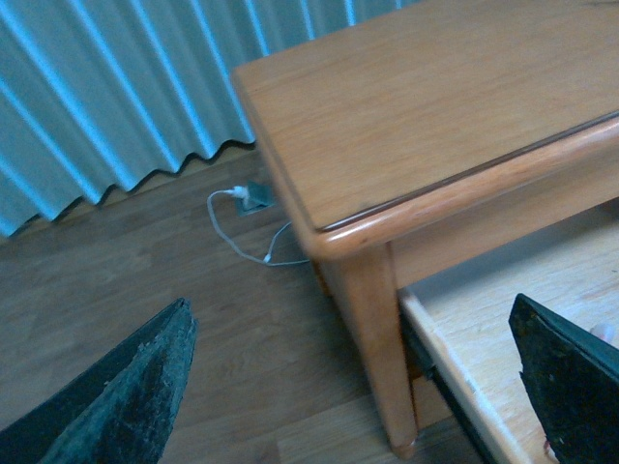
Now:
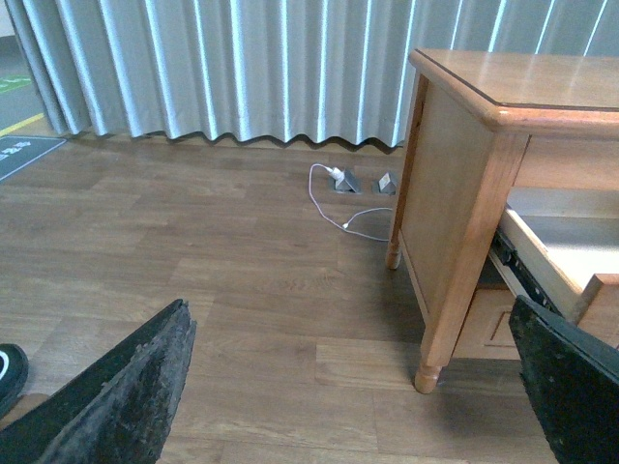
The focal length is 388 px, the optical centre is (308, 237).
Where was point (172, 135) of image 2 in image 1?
[50, 217]
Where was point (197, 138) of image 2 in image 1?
[81, 205]
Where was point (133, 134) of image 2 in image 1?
[7, 233]
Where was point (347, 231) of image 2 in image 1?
[271, 265]
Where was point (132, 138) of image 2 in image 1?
[9, 237]
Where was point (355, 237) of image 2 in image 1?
[281, 268]
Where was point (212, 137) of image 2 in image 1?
[94, 200]
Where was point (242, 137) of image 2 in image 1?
[127, 186]
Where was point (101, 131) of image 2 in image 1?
out of view
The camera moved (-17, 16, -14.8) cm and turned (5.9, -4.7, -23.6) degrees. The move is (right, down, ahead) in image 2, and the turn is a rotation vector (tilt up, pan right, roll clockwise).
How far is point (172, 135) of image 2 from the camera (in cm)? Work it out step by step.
Same point in image 1: (50, 217)
Lens distortion: small
With the camera's turn undone = (50, 217) rotated by (-5.9, 4.7, 23.6) degrees = (115, 166)
Parallax in x = 115 - 172 = -57 px
Pixels from centre = 115 - 308 = -193 px
Depth = (focal length * move right - pixels from centre * move ahead) / parallax = (388 * (-17) - (-193) * (-14.8)) / (-57) = (-6596 - 2856.4) / (-57) = -9452.4 / (-57) = 165.8 cm
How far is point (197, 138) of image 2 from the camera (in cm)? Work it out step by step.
Same point in image 1: (81, 205)
Lens distortion: small
With the camera's turn undone = (81, 205) rotated by (-5.9, 4.7, 23.6) degrees = (146, 167)
Parallax in x = 146 - 197 = -51 px
Pixels from centre = 146 - 308 = -162 px
Depth = (focal length * move right - pixels from centre * move ahead) / parallax = (388 * (-17) - (-162) * (-14.8)) / (-51) = (-6596 - 2397.6) / (-51) = -8993.6 / (-51) = 176.3 cm
